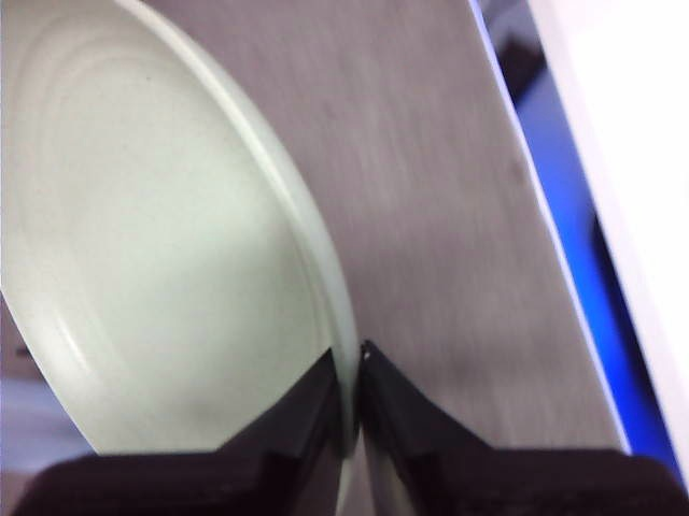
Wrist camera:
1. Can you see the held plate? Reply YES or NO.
YES
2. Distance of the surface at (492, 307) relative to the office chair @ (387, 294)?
I don't see an office chair.
